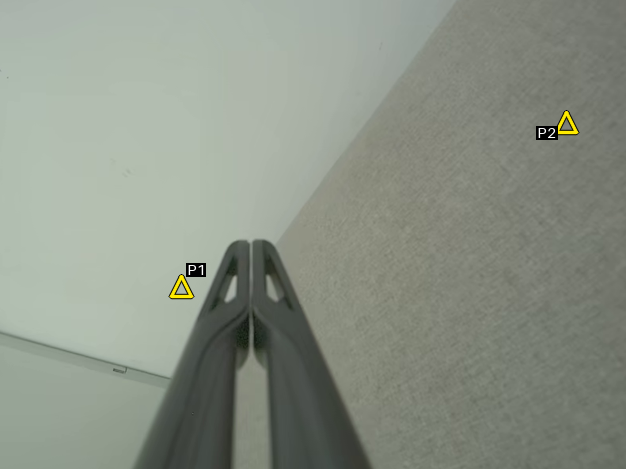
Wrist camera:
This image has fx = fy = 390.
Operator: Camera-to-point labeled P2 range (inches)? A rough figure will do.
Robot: 8 inches
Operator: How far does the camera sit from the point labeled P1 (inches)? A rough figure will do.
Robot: 34 inches
